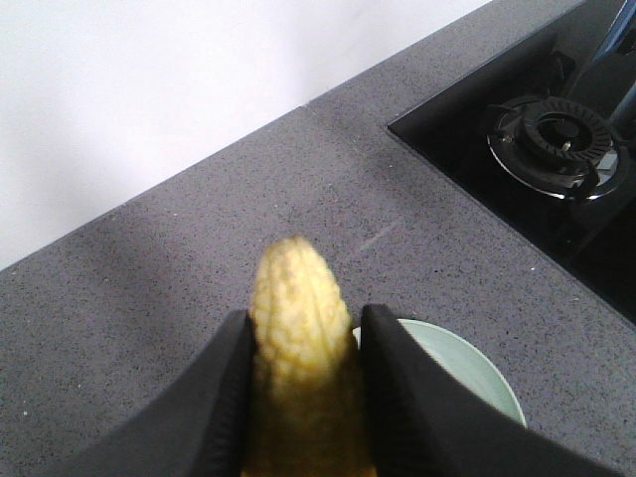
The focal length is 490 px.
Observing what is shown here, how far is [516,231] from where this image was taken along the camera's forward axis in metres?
0.566

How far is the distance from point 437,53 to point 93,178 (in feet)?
1.707

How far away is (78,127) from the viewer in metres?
0.462

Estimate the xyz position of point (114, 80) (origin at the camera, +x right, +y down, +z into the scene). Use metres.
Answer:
(-0.176, -0.125, 0.455)

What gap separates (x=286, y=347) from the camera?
0.107m

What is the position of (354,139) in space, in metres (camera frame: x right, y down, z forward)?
(0.061, -0.100, 0.638)

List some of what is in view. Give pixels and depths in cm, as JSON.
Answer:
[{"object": "green plate", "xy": [477, 378], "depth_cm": 45.2}, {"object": "burner", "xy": [556, 149], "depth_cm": 59.3}]

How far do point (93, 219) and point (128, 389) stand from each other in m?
0.198

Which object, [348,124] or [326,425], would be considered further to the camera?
[348,124]

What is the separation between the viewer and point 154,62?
471 millimetres

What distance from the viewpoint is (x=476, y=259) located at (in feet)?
1.779

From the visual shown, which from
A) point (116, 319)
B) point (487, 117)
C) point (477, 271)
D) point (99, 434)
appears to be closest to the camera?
point (99, 434)

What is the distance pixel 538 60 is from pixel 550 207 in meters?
0.281

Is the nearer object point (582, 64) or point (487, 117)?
point (487, 117)

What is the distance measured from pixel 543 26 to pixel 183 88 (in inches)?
23.69

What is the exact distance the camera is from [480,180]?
0.603m

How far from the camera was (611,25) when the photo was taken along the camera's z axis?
31.55 inches

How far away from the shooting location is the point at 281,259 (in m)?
0.113
